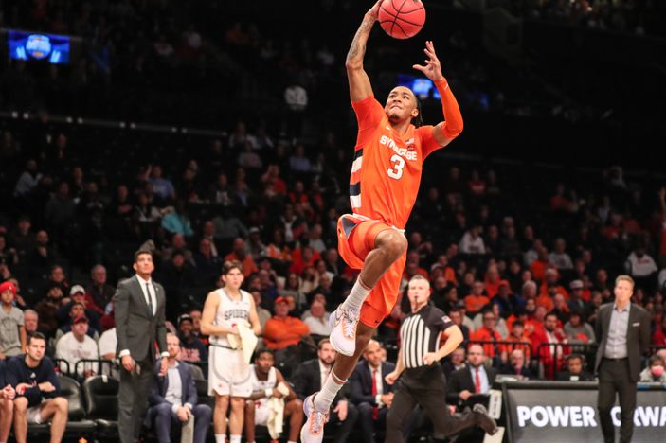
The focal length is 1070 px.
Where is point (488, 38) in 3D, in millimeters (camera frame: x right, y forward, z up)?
(4607, 31552, 5435)

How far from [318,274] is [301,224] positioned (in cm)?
182

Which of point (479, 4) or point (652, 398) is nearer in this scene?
point (652, 398)

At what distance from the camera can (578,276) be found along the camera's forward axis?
20.7m

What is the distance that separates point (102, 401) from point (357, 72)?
21.1ft

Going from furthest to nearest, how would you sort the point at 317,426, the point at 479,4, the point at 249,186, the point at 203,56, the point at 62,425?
the point at 479,4, the point at 203,56, the point at 249,186, the point at 62,425, the point at 317,426

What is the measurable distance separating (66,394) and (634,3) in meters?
25.5

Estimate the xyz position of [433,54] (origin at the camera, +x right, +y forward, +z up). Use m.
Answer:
(0.76, 8.01, 1.26)

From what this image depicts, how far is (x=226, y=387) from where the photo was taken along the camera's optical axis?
12.5 metres

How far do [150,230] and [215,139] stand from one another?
16.1 ft

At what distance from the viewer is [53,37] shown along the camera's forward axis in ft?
73.5

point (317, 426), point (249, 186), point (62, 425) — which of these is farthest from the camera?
point (249, 186)

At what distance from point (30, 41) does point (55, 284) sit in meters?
9.08

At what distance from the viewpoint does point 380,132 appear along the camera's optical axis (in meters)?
8.18

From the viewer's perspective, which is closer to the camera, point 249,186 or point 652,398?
point 652,398

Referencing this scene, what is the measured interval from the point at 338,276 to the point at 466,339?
119 inches

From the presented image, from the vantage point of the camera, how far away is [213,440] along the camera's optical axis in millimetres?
13529

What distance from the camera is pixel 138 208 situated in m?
17.9

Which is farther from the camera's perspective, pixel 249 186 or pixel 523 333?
pixel 249 186

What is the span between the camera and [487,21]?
3166 centimetres

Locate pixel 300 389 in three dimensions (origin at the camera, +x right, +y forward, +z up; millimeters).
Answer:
(-401, 13273, -2092)

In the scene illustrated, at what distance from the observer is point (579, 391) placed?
14.6 m

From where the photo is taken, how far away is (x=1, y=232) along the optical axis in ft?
52.1
